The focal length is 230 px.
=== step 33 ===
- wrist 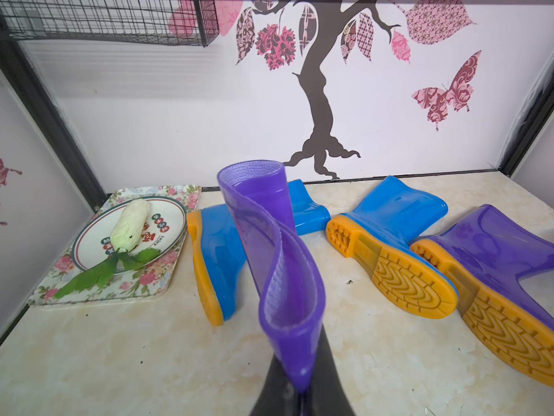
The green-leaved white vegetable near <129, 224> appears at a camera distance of 48.2 centimetres.
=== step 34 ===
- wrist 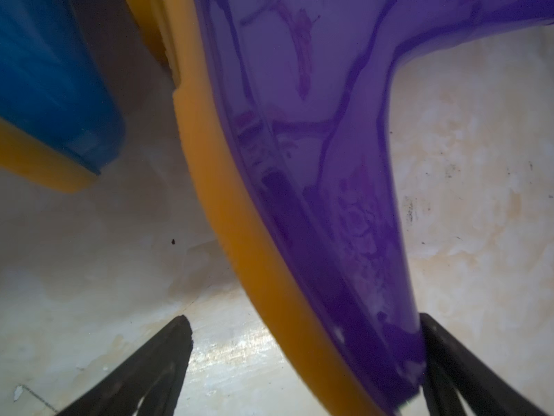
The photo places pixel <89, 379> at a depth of 13.6 centimetres.
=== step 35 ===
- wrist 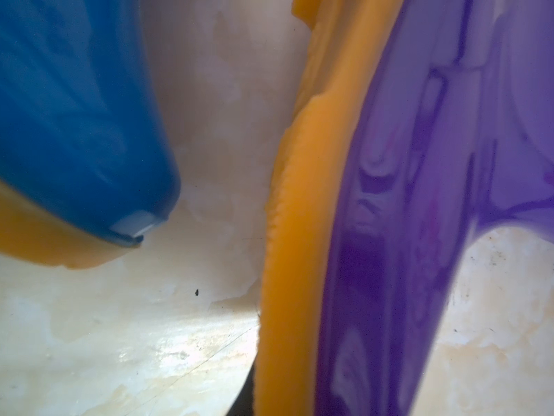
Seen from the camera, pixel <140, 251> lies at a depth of 12.1 centimetres.
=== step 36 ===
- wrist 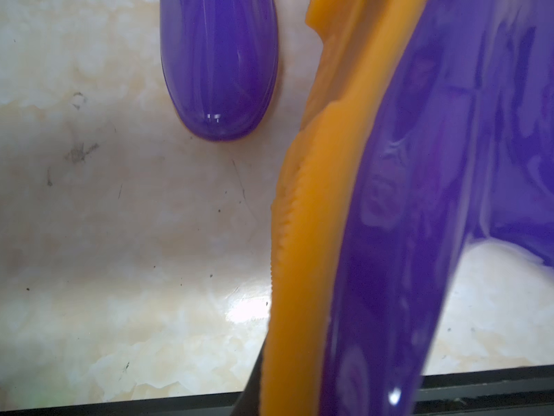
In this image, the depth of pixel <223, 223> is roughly 19.0 centimetres.
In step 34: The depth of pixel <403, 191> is 14.9 centimetres.
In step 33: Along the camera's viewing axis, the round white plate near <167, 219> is 54.3 centimetres out.
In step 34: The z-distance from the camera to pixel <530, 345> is 16.2 centimetres.
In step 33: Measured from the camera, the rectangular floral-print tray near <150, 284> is 43.4 centimetres away.
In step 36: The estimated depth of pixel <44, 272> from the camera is 20.5 centimetres.
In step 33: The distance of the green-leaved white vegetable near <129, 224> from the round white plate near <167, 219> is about 7.6 centimetres.
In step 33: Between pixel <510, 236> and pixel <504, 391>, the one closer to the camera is pixel <504, 391>.
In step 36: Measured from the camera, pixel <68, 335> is 20.3 centimetres away.
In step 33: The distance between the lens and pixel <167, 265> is 46.2 centimetres.
